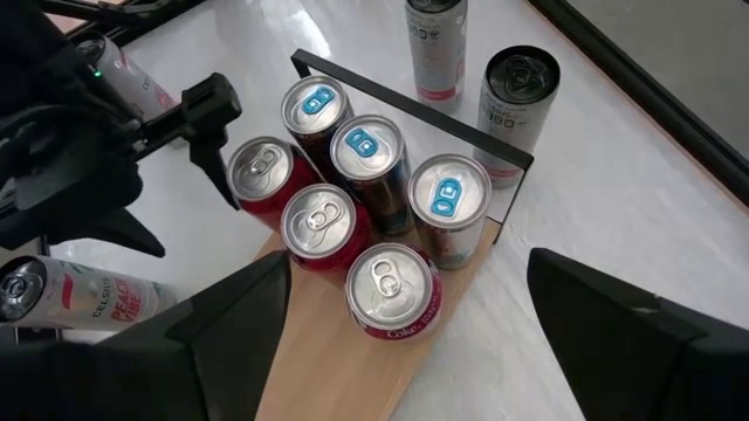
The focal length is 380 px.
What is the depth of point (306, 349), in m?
0.35
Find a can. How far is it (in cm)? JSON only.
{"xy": [442, 83], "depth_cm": 41.1}
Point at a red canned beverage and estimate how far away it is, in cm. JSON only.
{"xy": [272, 171], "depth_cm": 28.5}
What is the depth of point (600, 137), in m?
0.42
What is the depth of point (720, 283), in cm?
34.9
